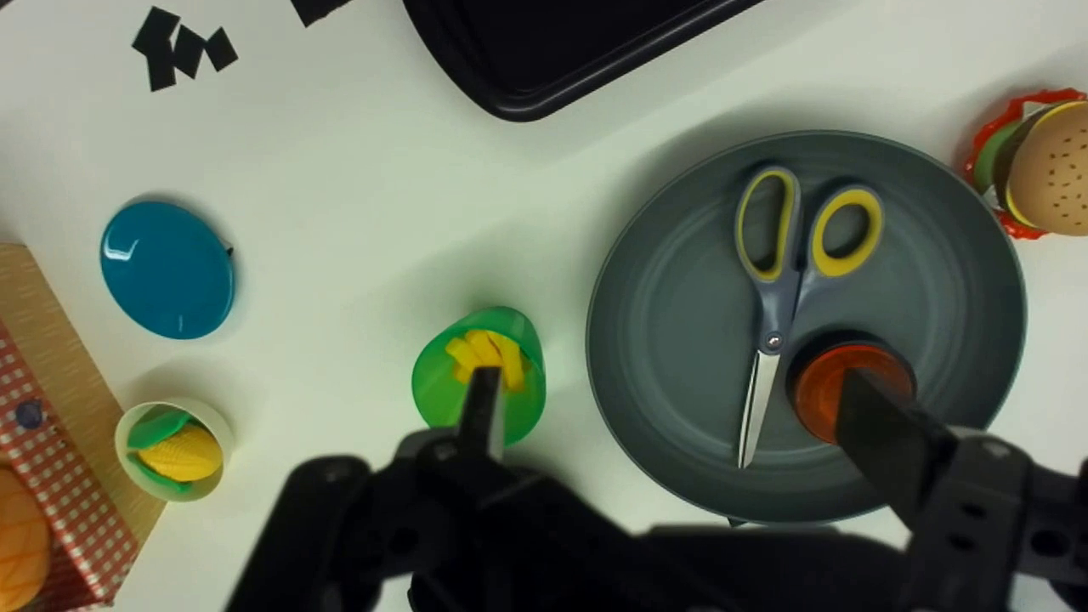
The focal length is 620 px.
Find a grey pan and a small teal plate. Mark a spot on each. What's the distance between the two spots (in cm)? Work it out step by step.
Grey pan: at (931, 296), depth ≈ 38.0 cm
Small teal plate: at (167, 270), depth ≈ 42.9 cm
Difference across the image ≈ 49.5 cm
Depth difference = 42.9 - 38.0 = 4.9 cm
Total distance = √(difference across the image² + depth difference²) = √(49.5² + 4.9²) = 49.7 cm
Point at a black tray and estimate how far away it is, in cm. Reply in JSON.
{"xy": [527, 53], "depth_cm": 36.8}
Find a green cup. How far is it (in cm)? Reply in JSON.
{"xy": [436, 388], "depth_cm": 35.2}
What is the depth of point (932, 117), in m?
0.356
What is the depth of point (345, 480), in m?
0.105
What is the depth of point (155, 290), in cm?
43.4
